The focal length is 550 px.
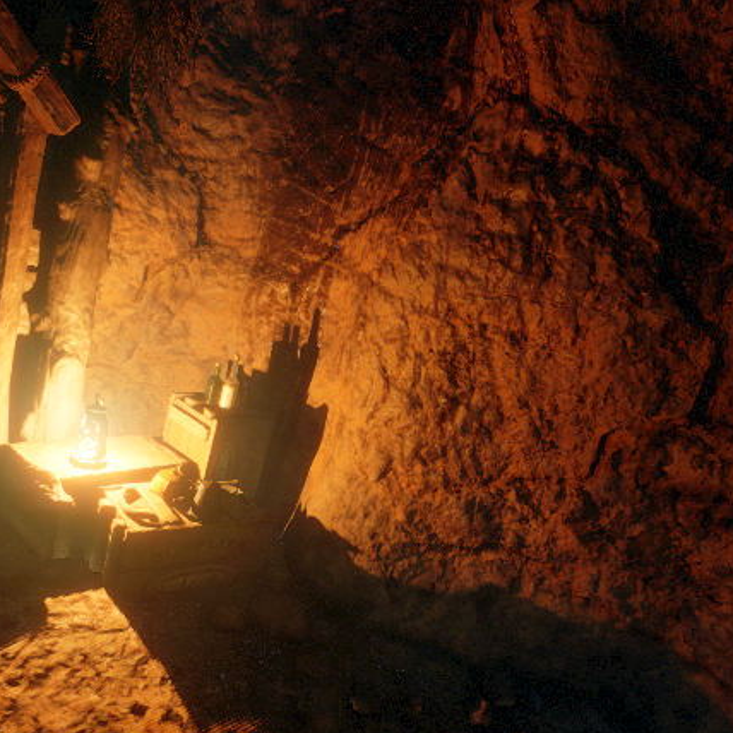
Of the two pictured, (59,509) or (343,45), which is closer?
(59,509)

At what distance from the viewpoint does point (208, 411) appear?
446cm

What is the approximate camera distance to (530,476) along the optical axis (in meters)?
3.76

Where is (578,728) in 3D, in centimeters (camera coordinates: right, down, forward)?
(145, 247, 338)

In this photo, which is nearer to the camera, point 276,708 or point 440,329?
point 276,708

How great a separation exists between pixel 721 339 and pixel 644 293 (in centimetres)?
50

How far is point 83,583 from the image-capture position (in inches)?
139

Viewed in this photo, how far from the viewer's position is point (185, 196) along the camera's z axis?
5.13 m

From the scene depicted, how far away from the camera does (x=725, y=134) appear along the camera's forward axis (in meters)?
3.06

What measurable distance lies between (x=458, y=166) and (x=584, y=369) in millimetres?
1661

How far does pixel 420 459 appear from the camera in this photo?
4.03m

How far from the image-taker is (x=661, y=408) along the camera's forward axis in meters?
3.25

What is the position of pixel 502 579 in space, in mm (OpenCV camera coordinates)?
(998, 1558, 3781)

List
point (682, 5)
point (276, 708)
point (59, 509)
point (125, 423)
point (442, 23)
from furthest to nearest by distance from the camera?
point (125, 423) → point (442, 23) → point (59, 509) → point (682, 5) → point (276, 708)

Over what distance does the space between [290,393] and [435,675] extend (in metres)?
2.77

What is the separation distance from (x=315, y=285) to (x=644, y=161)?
8.99ft

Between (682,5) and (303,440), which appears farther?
(303,440)

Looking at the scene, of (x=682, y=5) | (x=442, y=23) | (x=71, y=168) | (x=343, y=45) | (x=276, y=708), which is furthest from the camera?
(x=343, y=45)

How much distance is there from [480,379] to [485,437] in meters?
0.42

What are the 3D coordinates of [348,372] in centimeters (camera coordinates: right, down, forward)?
(-13, 7, 450)

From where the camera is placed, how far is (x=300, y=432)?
5.07 metres

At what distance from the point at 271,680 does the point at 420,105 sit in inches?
164

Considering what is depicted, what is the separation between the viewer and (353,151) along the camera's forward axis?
485 cm
